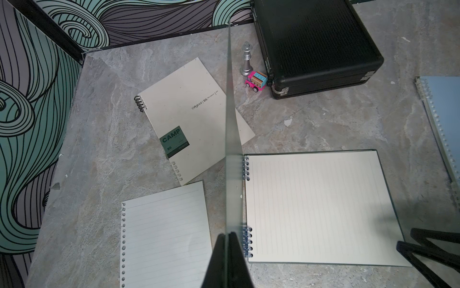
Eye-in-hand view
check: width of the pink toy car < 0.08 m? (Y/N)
Y
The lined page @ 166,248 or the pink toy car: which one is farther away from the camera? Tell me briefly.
Farther: the pink toy car
